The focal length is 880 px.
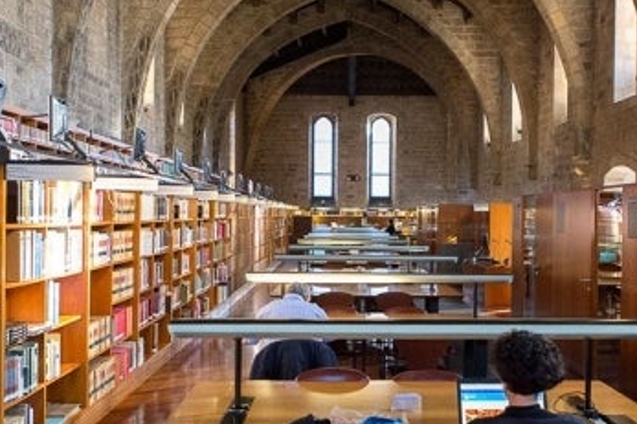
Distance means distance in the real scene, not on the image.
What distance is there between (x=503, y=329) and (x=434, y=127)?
86.0 ft

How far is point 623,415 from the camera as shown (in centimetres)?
370

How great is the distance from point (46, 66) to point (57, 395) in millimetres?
4956

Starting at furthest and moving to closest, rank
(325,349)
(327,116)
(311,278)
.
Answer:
(327,116), (311,278), (325,349)

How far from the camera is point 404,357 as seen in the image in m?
6.62

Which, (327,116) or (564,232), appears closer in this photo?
(564,232)

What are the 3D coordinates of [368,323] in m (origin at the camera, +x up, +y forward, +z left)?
(-0.46, 3.65, -0.21)

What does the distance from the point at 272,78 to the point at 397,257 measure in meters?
18.9

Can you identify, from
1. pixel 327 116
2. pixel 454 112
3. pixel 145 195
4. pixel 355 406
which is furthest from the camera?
pixel 327 116

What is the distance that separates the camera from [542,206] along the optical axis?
10352 mm

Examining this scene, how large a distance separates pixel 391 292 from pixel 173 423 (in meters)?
5.00

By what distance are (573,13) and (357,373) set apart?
10235 millimetres

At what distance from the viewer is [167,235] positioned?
9.76 meters

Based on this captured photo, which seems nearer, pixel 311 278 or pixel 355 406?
pixel 355 406

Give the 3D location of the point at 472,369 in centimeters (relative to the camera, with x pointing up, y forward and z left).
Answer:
(-82, 449, -80)

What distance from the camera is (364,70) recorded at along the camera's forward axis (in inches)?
1162

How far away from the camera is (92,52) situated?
1197cm

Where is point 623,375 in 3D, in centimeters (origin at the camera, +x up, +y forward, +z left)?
(-138, 727, -258)

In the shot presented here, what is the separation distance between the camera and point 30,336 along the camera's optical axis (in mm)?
5504

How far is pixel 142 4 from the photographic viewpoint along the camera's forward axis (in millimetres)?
13365

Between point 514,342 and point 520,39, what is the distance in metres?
14.5

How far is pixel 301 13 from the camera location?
22.3m
